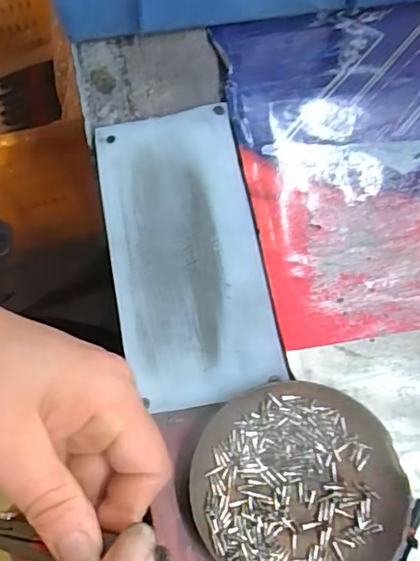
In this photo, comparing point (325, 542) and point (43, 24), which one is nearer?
point (325, 542)

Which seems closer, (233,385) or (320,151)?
(233,385)

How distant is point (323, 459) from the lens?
310 millimetres

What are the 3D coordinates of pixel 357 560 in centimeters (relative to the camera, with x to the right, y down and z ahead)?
(7.8, 15.3, 29.1)

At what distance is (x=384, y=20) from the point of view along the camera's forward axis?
42.9 cm

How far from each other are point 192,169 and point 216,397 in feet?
0.489

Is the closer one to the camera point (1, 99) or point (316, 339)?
point (316, 339)

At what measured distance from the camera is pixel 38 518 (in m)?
0.179

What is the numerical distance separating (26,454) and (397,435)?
0.232m

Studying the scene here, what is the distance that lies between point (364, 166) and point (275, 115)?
70 millimetres

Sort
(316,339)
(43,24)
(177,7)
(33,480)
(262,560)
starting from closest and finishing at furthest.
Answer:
(33,480)
(262,560)
(316,339)
(177,7)
(43,24)

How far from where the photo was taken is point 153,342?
32.5 cm

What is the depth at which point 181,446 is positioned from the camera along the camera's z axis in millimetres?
311

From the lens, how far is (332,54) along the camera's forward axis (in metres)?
0.411

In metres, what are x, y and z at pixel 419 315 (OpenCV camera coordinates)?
(0.127, 0.024, 0.352)

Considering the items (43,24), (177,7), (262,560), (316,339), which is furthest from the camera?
(43,24)

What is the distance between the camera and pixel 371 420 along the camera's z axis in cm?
31.3

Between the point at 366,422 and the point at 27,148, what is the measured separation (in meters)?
0.426

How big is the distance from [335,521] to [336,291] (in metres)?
0.137

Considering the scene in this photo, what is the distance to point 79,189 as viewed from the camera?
0.680m

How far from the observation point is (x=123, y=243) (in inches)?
13.48

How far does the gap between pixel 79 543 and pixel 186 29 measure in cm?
35.5

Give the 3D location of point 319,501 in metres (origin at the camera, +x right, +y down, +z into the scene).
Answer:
(0.060, 0.127, 0.304)
